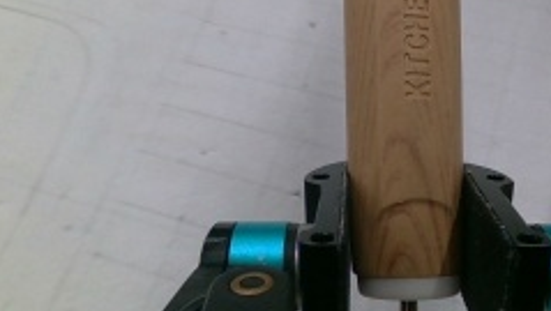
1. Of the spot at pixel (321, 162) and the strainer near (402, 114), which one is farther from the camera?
the spot at pixel (321, 162)
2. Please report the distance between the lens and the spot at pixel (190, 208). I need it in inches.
approximately 6.9 in
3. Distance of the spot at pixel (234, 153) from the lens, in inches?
approximately 7.1 in
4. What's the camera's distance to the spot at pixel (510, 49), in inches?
approximately 7.0 in
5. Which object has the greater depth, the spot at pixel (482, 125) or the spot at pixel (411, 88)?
the spot at pixel (482, 125)
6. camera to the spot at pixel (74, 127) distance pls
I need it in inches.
approximately 7.8 in
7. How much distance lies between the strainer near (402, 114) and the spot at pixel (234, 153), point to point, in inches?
approximately 4.2 in
